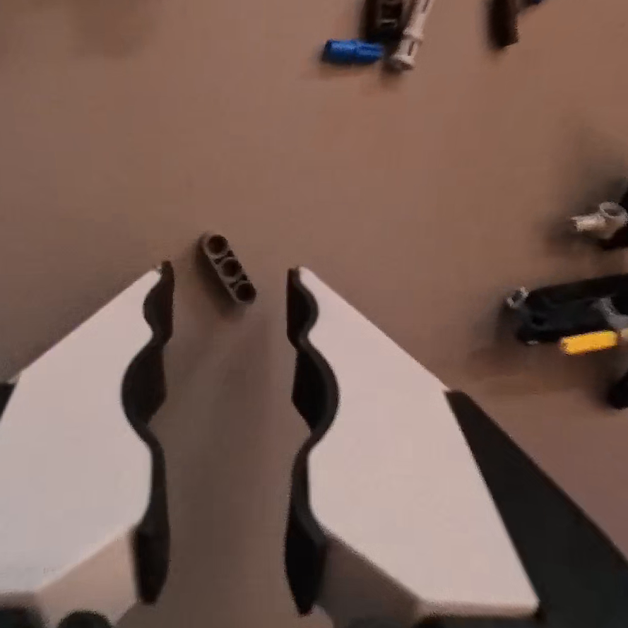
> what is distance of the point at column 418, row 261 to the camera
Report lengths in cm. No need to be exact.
18 cm
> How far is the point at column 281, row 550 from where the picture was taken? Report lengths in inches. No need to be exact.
8 in
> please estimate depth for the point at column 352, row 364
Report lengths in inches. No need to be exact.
4 in
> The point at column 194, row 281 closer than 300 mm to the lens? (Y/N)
Y
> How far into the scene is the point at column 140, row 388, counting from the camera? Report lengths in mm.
96 mm
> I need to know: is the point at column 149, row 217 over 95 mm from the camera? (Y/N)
Y
